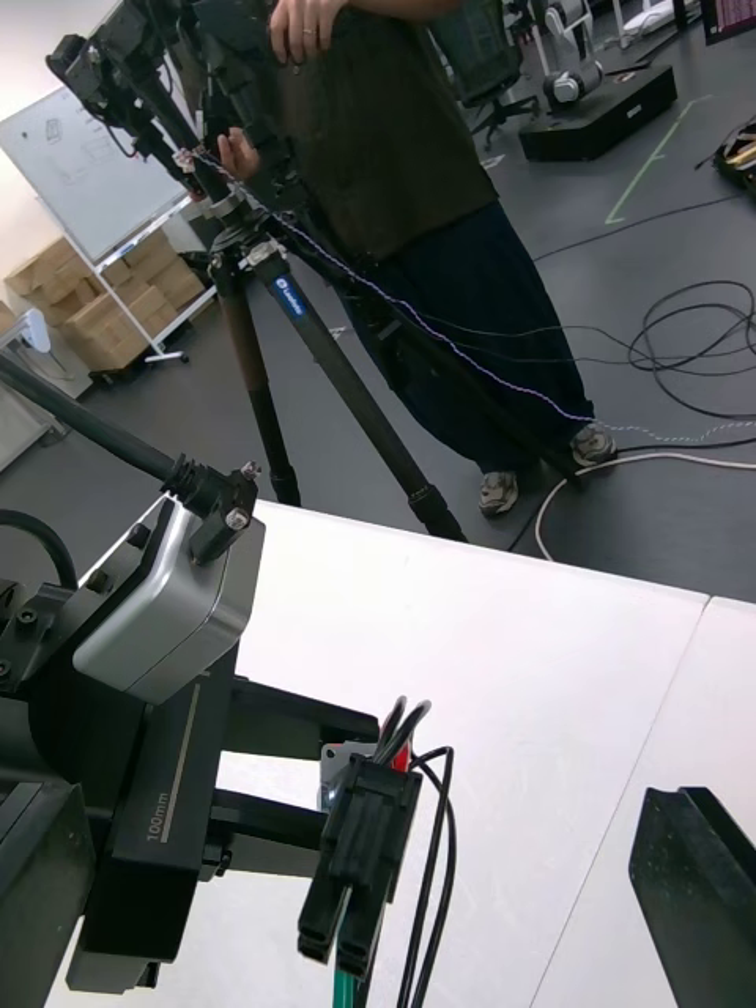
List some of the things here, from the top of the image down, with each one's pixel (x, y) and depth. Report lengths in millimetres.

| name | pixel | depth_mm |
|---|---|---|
| black office chair | [473, 40] | 3634 |
| black camera tripod | [117, 68] | 748 |
| whiteboard | [96, 194] | 3933 |
| cardboard box | [155, 254] | 4588 |
| cardboard box | [40, 268] | 4361 |
| cardboard box | [118, 273] | 4435 |
| cardboard box | [177, 282] | 4721 |
| cardboard box | [62, 282] | 4462 |
| cardboard box | [153, 311] | 4615 |

